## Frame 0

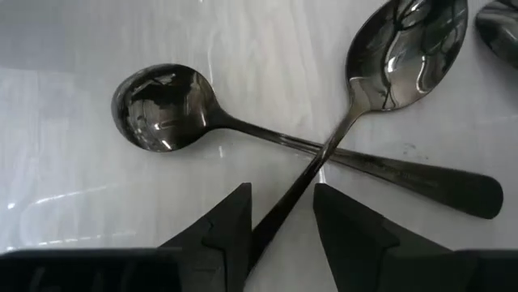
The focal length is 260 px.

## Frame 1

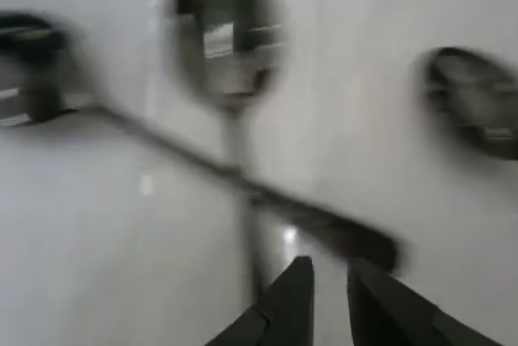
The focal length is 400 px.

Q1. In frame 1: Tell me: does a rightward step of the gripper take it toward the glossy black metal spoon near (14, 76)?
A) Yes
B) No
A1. B

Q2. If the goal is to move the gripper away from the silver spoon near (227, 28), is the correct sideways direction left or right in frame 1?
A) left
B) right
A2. B

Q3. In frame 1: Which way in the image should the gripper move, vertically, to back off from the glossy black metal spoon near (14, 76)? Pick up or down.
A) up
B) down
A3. B

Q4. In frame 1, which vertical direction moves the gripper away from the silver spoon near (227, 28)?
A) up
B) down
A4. B

